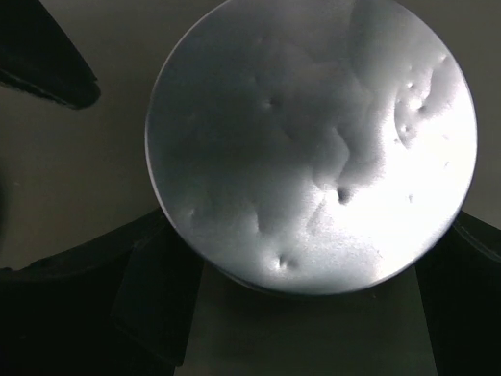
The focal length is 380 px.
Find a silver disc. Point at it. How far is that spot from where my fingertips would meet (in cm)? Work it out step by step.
Where the fingertips would meet: pixel (308, 194), depth: about 14.9 cm
Silver disc: pixel (311, 131), depth: about 9.1 cm
Forward = object depth - fingertip depth = 9.1 - 14.9 = -5.8 cm
Right of the fingertips: about 0.0 cm
Down from the fingertips: about -2.3 cm
Total distance = sqrt(forward^2 + right^2 + down^2) = sqrt((-5.8)^2 + 0.0^2 + (-2.3)^2) = 6.2 cm
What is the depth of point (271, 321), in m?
0.14
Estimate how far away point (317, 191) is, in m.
0.09
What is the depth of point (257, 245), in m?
0.09
